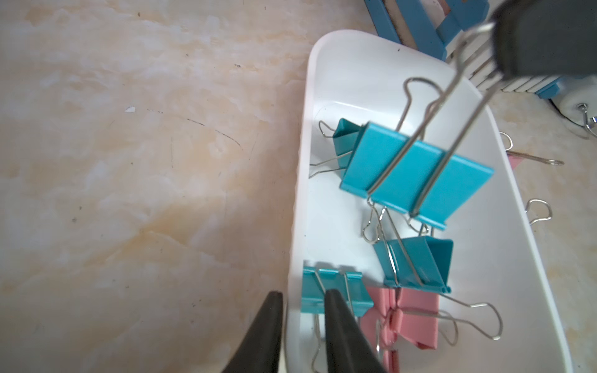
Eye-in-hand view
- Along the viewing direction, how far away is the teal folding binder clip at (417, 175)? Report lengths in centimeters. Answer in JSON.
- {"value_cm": 8.7}
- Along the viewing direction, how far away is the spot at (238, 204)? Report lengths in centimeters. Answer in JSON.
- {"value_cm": 16.3}
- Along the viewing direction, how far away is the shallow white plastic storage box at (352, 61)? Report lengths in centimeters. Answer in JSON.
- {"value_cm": 18.4}
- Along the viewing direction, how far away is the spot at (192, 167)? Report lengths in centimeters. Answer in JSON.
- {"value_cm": 16.3}
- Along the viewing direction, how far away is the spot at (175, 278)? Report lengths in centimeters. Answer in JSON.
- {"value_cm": 13.6}
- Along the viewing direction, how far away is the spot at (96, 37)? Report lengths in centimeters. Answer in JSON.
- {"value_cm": 18.0}
